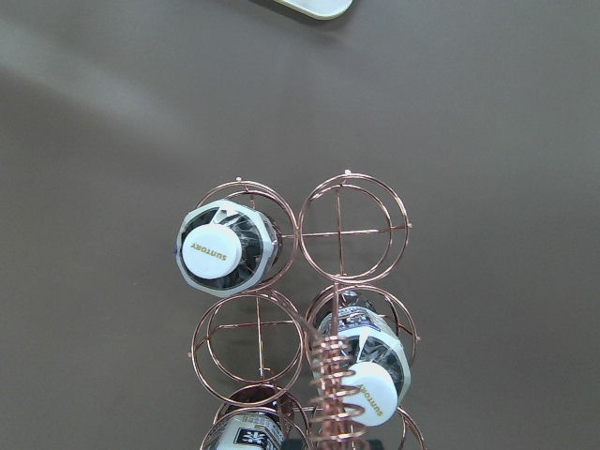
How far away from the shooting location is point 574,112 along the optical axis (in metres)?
0.51

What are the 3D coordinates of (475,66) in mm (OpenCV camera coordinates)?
(206, -190, 512)

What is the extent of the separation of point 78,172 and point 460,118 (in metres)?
0.45

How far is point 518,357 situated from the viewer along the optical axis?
491 millimetres

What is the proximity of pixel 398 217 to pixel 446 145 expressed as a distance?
0.332ft

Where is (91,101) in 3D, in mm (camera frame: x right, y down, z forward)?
(-244, -147, 509)

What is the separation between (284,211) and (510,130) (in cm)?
27.9

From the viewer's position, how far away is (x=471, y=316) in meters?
0.49

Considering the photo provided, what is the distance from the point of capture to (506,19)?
0.52m

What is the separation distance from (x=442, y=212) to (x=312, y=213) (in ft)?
0.49

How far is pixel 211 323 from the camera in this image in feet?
1.62

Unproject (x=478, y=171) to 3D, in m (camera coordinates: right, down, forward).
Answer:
(0.206, -0.065, 0.504)

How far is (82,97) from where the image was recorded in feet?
1.67

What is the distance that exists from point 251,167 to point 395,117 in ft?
0.58

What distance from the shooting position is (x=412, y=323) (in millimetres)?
490

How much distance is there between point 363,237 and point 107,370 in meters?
0.33

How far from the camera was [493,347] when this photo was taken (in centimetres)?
49.2

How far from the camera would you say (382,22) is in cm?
51.5
